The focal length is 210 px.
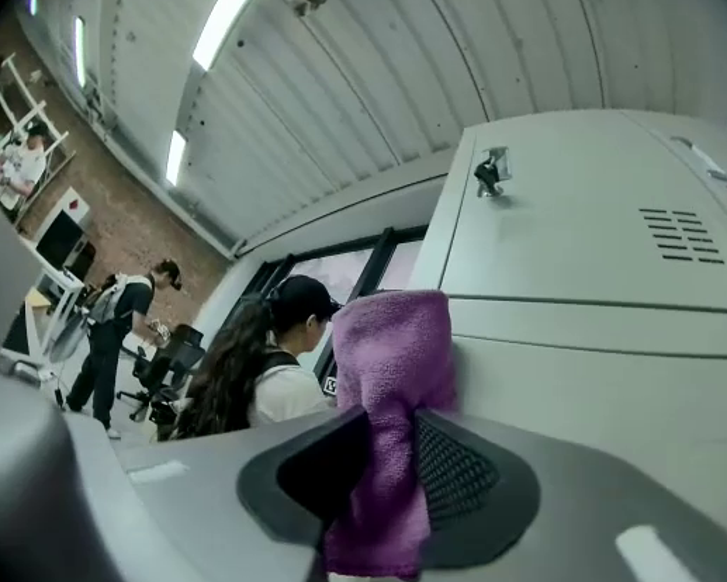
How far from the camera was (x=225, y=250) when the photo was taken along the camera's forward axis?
3849 millimetres

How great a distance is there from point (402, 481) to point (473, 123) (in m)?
1.753

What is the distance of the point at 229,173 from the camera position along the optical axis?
8.184 feet

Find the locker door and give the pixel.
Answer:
[623, 369]

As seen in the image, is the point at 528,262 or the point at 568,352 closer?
the point at 568,352

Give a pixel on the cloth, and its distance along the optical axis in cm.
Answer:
(388, 411), 9.7 cm

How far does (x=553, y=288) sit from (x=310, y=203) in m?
2.696

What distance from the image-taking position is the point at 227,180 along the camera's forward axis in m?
2.643

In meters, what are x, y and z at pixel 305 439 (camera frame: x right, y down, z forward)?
(-0.023, 0.054, 0.069)

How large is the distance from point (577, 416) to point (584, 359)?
0.108 feet

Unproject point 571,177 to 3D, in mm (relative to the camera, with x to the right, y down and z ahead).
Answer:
(214, -126, 148)

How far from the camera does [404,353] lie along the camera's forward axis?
0.104m

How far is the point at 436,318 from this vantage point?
11.2 centimetres

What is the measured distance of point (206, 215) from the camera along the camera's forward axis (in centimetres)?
368.7

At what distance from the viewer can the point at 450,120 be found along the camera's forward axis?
1.164 meters

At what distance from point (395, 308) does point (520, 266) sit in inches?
4.22

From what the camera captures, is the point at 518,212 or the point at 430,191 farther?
the point at 430,191

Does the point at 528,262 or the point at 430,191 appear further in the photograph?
the point at 430,191

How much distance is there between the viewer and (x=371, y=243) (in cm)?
202.8
